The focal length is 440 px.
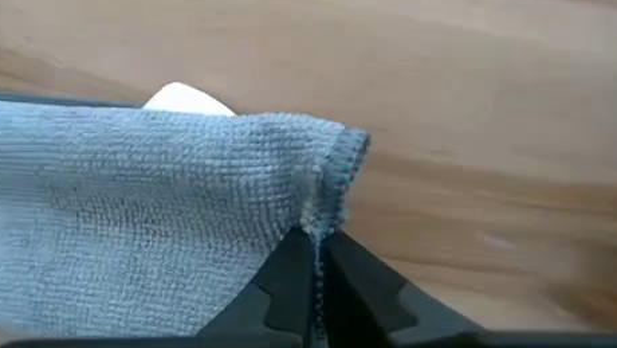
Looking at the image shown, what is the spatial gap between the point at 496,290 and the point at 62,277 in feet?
0.437

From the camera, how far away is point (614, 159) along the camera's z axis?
0.398 feet

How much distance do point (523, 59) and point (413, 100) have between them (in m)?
0.030

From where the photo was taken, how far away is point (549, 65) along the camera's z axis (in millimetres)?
121

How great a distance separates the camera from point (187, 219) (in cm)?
12.6

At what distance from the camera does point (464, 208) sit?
12.7 cm

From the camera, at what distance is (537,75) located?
4.77 inches

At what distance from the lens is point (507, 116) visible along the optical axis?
123 millimetres

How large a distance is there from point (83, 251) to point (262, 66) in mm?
81

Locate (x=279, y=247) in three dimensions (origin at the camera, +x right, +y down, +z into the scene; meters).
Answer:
(-0.006, 0.015, 0.091)

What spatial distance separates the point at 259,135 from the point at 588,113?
0.288ft

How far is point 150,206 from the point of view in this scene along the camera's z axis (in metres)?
0.126

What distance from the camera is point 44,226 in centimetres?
13.4

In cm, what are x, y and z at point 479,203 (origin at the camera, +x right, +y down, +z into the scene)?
(4.8, 0.8, 12.6)

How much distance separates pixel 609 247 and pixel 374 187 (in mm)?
65

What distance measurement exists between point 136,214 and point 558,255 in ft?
0.401

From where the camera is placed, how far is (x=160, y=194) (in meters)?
0.123

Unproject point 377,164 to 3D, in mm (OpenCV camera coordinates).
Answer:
(20, -3, 128)
